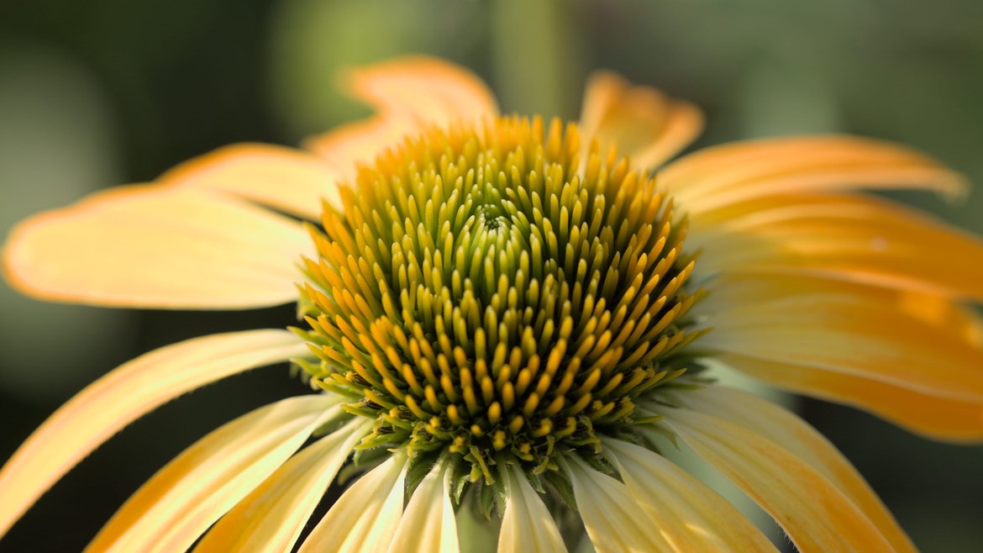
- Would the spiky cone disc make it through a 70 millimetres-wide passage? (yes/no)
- yes
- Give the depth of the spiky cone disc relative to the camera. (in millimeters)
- approx. 116 millimetres
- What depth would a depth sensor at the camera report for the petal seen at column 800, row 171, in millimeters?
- approx. 139 millimetres
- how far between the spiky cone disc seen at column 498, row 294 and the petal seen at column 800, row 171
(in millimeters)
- approx. 38 millimetres
